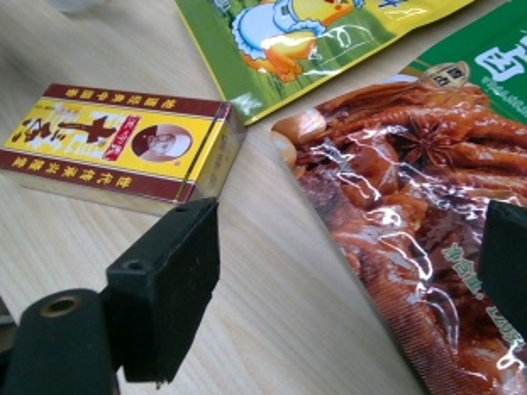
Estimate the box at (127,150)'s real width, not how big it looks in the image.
Just about 6.1 cm.

